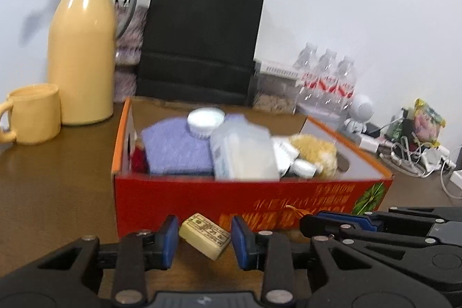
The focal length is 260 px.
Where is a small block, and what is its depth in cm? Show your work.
Pixel: (199, 232)
Endpoints: (195, 248), (213, 222)
Span in pixels = √((213 - 195)² + (248 - 222)²) = 32 px
Physical span ≈ 1.9 cm
Depth = focal length · physical span / span in pixels = 260 · 1.9 / 32 = 15.4 cm
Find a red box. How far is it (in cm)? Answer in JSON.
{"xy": [144, 199], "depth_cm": 18.9}
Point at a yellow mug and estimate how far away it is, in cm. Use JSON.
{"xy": [33, 107], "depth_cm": 31.7}
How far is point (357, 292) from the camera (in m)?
0.055
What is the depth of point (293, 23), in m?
0.582
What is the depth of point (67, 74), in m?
0.381
